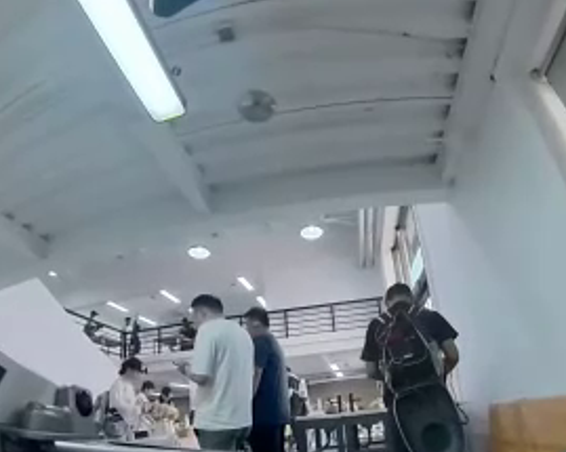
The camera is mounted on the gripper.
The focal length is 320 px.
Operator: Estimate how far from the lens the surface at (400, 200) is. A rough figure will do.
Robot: The depth is 248 centimetres.
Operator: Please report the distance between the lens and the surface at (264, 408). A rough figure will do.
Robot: That's 178 centimetres.
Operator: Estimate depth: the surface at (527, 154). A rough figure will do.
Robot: The depth is 132 centimetres.
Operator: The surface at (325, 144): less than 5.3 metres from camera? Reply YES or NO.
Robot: YES
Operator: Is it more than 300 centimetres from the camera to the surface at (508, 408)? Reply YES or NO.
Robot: NO
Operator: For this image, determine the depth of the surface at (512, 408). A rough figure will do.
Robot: About 124 centimetres.
